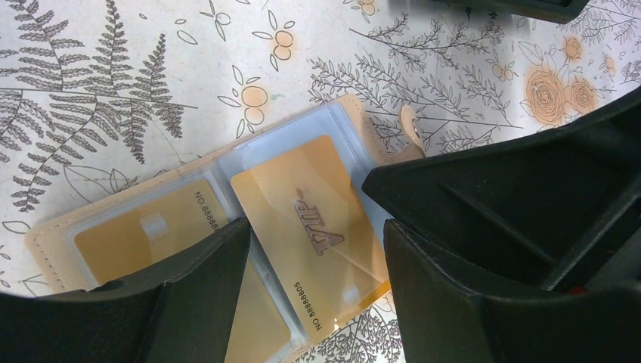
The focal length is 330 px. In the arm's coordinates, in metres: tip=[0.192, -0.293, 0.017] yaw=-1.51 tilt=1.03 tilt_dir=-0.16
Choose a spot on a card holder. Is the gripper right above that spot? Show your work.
Card holder: pixel (174, 208)
Spot straight below the gripper: (313, 225)
Gap right in the picture ≈ -0.061 m
Gap up in the picture ≈ 0.008 m
Picture right, in the arm's axes = (cos(yaw), sin(yaw)) = (cos(-1.51), sin(-1.51)) = (0.061, -0.998)
Picture up, in the arm's axes = (-sin(yaw), cos(yaw)) = (0.998, 0.061)
Move = gap right × picture right + gap up × picture up = -0.061 × (0.061, -0.998) + 0.008 × (0.998, 0.061) = (0.004, 0.061) m
Goal = tip + move = (0.192, -0.293) + (0.004, 0.061) = (0.196, -0.232) m
Distance to move = √(0.004² + 0.061²) = 0.061 m
Lined up (within 0.02 m)? 0.061 ≥ 0.02, so no
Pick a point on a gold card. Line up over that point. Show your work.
Gold card: pixel (297, 196)
Spot straight below the gripper: (313, 225)
Gap right in the picture ≈ -0.007 m
Gap up in the picture ≈ 0.014 m
Picture right, in the arm's axes = (cos(yaw), sin(yaw)) = (cos(-1.51), sin(-1.51)) = (0.061, -0.998)
Picture up, in the arm's axes = (-sin(yaw), cos(yaw)) = (0.998, 0.061)
Move = gap right × picture right + gap up × picture up = -0.007 × (0.061, -0.998) + 0.014 × (0.998, 0.061) = (0.014, 0.008) m
Goal = tip + move = (0.192, -0.293) + (0.014, 0.008) = (0.206, -0.285) m
Distance to move = √(0.014² + 0.008²) = 0.016 m
Lined up before moving (within 0.02 m)? 0.016 < 0.02, so yes
